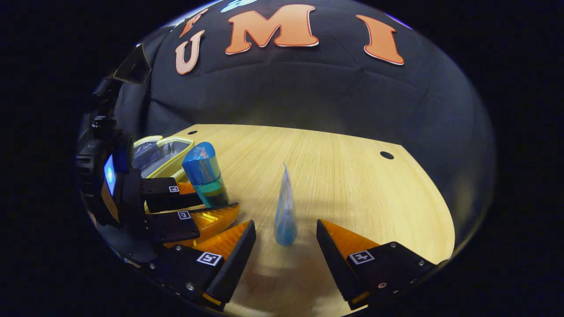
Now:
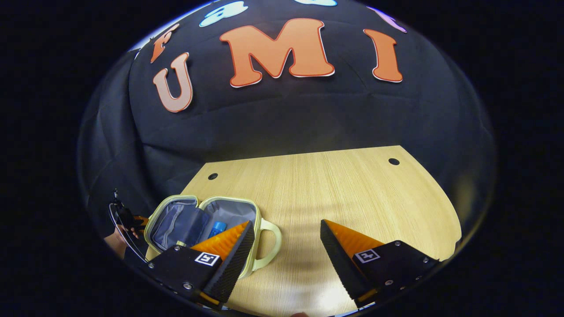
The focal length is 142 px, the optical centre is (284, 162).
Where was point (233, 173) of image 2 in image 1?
[210, 131]
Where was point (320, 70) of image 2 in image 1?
[303, 41]
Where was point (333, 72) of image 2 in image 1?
[316, 43]
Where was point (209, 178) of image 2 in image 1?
[188, 133]
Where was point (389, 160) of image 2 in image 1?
[381, 153]
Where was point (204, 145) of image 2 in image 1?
[195, 104]
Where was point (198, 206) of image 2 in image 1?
[157, 144]
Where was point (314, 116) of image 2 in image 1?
[294, 83]
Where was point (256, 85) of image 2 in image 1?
[245, 52]
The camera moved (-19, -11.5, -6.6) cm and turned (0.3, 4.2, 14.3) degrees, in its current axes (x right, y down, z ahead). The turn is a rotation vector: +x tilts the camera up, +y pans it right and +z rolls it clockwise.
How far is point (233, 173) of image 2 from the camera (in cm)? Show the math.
Match in image 1: (210, 131)
Lens distortion: too large to triangulate
Depth: about 61.3 cm
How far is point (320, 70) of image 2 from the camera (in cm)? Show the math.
Match in image 1: (303, 41)
Lens distortion: too large to triangulate
Depth: about 36.2 cm
